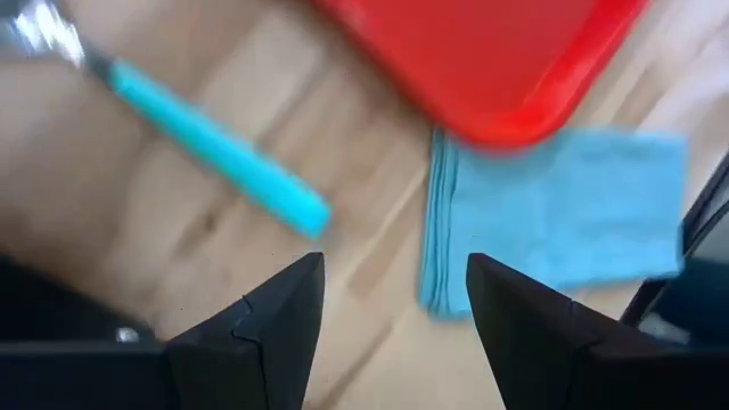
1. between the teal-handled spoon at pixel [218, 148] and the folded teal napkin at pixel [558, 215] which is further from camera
The folded teal napkin
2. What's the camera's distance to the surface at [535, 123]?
9.0 inches
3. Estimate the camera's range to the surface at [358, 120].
8.0 inches
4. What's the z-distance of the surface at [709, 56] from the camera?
12.2 inches
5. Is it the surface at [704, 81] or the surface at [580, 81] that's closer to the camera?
The surface at [580, 81]
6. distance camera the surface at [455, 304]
9.6 inches
